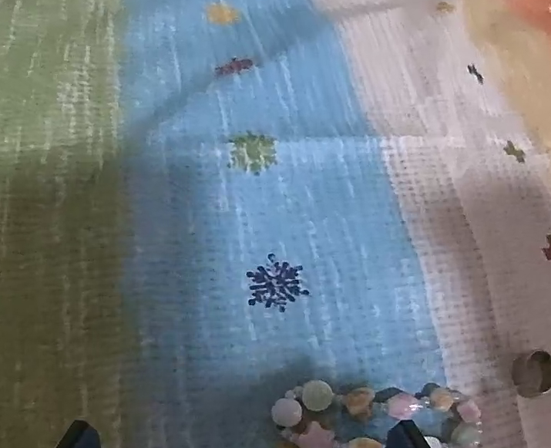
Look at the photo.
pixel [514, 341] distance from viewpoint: 176 mm
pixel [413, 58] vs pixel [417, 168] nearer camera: pixel [417, 168]
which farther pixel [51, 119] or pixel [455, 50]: pixel [455, 50]
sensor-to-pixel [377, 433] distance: 151 mm
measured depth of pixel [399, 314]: 175 mm
